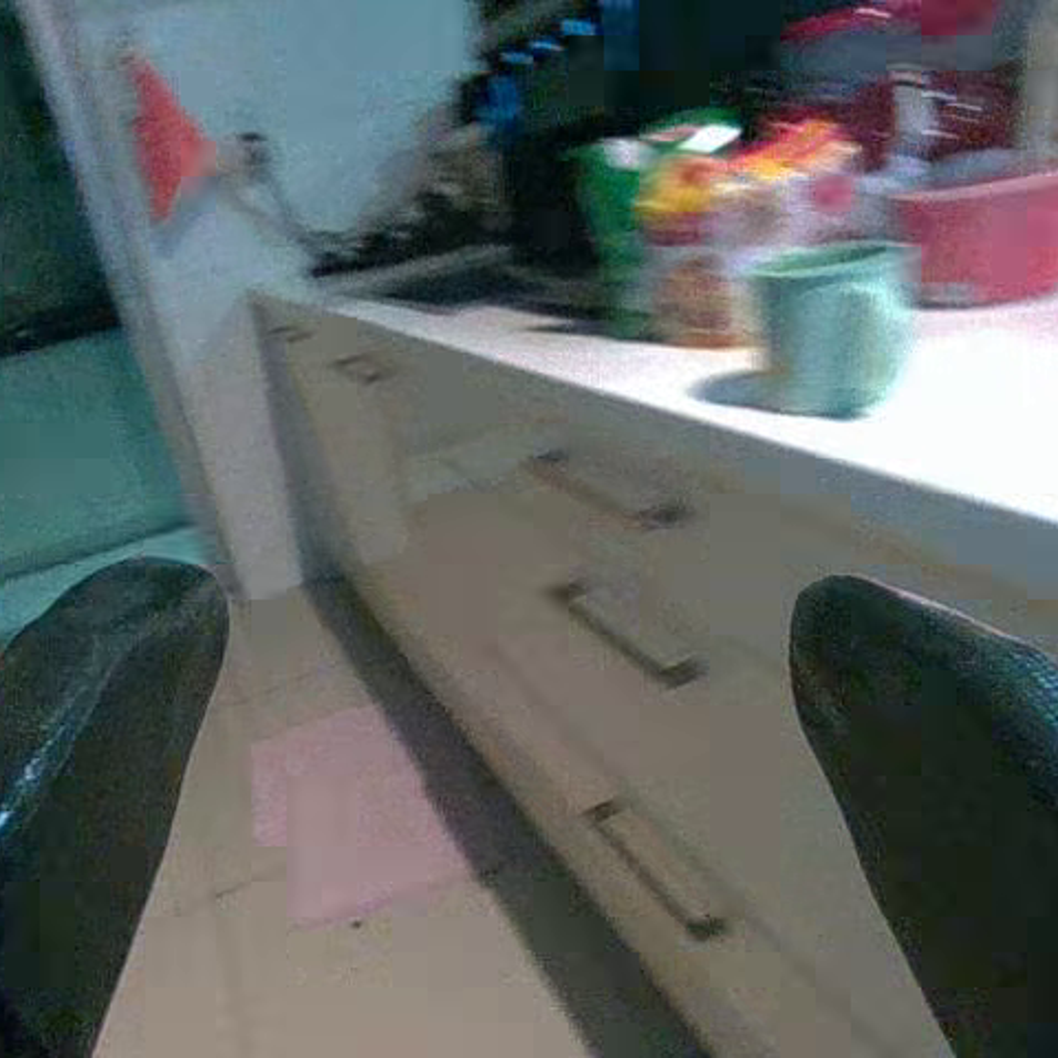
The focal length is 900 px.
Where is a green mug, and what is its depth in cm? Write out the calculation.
Position in the image: (832, 303)
Edges: (761, 329), (911, 329)
Size in the image = 911 - 761 = 150 px
Actual size ≈ 7.6 cm
Depth = focal length · actual size / size in the image = 900 · 7.6 / 150 = 45.6 cm
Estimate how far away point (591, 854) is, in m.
0.96
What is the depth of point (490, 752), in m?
1.25
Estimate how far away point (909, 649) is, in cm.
8.3
